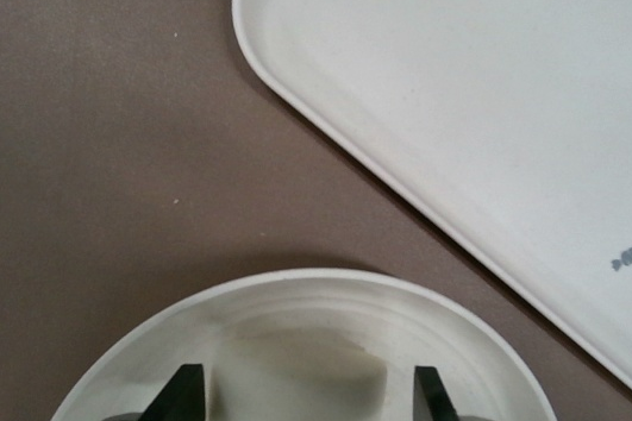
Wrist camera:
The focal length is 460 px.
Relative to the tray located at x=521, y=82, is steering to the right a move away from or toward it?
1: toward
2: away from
1
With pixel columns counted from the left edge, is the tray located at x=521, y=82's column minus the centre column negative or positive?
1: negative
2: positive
2
